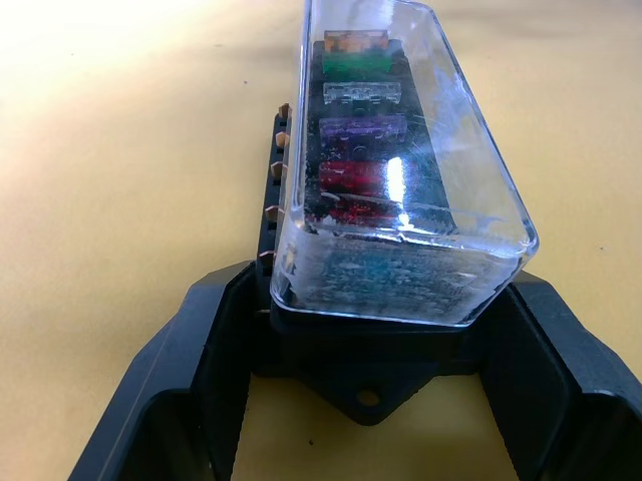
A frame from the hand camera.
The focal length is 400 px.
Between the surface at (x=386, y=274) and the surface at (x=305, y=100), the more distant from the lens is the surface at (x=305, y=100).
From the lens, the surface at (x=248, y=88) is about 17.8 cm away.
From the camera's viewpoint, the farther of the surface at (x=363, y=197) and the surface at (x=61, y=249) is the surface at (x=61, y=249).
